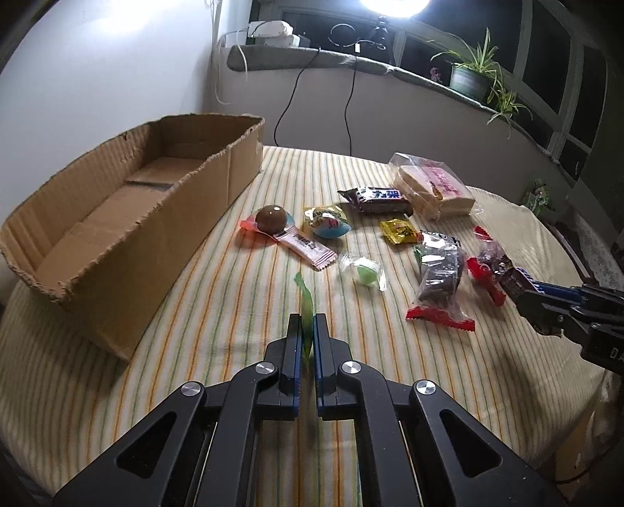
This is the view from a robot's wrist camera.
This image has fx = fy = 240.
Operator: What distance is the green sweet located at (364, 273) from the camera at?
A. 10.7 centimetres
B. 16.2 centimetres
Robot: B
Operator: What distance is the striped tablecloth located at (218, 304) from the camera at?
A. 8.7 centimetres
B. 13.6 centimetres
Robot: B
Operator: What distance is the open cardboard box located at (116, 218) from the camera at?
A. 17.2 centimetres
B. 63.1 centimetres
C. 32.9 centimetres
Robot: A
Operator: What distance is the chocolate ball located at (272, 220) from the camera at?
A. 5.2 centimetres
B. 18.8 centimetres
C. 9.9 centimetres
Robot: B
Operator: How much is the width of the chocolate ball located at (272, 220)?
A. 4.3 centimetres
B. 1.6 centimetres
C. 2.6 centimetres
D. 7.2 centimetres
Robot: C
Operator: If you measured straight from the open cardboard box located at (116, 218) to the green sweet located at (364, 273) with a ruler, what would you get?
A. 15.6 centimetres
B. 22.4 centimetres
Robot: B
